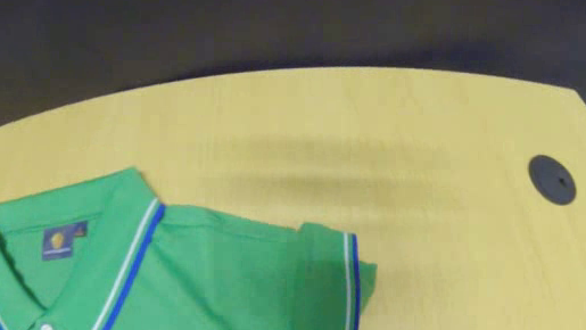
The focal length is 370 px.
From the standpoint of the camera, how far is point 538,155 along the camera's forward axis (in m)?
0.284

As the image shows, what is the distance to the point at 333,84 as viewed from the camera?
12.64 inches

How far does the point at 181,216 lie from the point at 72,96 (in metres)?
0.198

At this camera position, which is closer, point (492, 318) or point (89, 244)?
point (492, 318)

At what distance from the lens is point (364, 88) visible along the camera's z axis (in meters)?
0.319

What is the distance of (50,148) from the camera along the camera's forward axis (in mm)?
281

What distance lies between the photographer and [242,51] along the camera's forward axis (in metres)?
0.307

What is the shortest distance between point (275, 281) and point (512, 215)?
0.186 meters

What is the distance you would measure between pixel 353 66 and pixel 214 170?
177 mm

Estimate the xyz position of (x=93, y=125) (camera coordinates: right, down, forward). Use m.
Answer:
(-0.175, -0.051, 0.294)

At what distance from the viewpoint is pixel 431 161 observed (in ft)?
0.885

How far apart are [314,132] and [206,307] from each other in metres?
0.165

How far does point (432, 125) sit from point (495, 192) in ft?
0.268

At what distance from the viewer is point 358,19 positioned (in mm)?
286

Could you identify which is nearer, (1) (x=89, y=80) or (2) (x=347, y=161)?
(2) (x=347, y=161)

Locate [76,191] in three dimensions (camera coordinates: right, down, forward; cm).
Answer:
(-16.2, 1.2, 24.3)

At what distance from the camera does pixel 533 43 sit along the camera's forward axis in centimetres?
30.1

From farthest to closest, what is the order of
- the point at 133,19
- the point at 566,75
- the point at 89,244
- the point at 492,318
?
the point at 566,75 → the point at 133,19 → the point at 89,244 → the point at 492,318

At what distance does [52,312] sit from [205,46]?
0.835ft

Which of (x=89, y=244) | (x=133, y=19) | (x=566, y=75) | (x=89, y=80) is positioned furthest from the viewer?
(x=566, y=75)

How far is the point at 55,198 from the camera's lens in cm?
24.1

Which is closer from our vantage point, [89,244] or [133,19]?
[89,244]

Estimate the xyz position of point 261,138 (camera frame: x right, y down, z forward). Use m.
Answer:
(-0.024, -0.024, 0.279)
